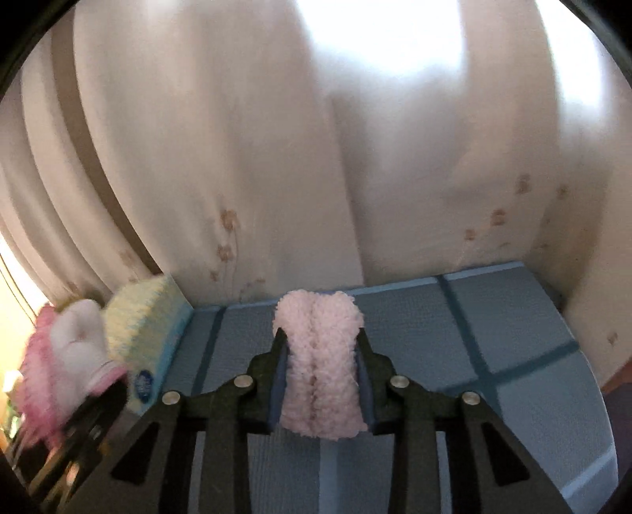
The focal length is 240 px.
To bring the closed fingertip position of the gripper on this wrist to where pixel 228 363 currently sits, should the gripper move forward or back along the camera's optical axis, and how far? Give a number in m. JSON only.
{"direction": "forward", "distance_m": 0.046}

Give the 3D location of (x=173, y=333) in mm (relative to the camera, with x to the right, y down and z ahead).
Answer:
(-131, 56, 189)

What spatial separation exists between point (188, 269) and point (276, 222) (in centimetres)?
11.0

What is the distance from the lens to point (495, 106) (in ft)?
0.342

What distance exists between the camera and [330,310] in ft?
0.361

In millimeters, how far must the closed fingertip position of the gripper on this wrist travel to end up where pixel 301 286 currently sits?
102

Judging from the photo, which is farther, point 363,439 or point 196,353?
point 196,353

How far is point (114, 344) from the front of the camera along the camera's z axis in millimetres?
135

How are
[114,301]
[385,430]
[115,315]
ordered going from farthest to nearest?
1. [114,301]
2. [115,315]
3. [385,430]

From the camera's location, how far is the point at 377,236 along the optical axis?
193 millimetres

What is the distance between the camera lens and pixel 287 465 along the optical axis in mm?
108

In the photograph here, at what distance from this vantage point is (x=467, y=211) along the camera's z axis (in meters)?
0.168

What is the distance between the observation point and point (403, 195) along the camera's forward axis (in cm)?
16.7

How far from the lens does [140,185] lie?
0.507ft

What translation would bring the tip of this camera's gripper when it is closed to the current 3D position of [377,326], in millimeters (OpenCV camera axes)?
(44, 4, 49)

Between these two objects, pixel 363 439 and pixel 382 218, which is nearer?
pixel 363 439

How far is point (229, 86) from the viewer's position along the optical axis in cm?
10.8

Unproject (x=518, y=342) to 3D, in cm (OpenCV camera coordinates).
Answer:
(14.9, 5.2, 13.0)

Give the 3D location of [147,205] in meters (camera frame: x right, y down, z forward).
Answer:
(-0.147, -0.058, 0.169)

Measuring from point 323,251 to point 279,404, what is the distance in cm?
14.0

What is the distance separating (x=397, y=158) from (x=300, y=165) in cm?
6.6

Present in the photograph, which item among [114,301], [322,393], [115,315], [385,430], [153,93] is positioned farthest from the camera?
[114,301]

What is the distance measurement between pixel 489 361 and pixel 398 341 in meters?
0.070

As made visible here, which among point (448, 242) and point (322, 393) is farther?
point (448, 242)

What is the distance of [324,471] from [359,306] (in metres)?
0.129

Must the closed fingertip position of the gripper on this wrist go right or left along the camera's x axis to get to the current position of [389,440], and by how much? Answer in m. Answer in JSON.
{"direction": "right", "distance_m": 0.039}

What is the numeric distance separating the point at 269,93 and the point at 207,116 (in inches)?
1.71
